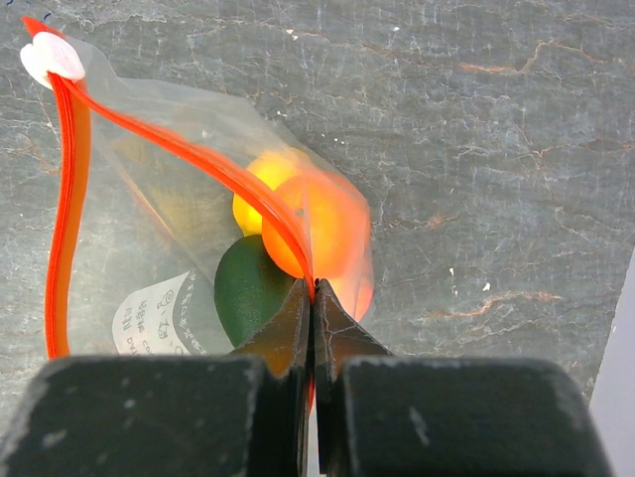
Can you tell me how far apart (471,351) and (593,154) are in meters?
0.274

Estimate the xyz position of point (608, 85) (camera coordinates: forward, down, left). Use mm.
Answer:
(453, -182, -345)

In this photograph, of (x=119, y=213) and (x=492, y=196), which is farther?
(x=492, y=196)

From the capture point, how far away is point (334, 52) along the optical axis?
378 millimetres

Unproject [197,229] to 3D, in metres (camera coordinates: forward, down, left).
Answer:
(0.355, -0.010, 0.109)

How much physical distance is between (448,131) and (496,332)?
0.744 ft

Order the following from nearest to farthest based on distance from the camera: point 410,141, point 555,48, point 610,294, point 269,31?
point 269,31
point 410,141
point 555,48
point 610,294

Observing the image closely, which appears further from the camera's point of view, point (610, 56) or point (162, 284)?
point (610, 56)

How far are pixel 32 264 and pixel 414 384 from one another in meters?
0.385

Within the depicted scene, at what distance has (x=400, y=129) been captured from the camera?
1.299 ft

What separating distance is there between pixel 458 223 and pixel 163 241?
299 mm

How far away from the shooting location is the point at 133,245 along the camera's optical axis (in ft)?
1.124

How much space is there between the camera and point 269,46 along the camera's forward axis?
0.364m

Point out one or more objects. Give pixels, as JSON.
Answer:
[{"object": "orange fruit", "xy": [328, 234]}, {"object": "zipper", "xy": [198, 159]}]

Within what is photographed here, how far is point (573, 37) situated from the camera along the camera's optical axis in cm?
44.0

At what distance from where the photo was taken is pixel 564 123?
1.446 ft

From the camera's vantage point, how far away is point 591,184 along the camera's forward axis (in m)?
0.452

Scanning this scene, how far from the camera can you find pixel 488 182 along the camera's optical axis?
421 millimetres
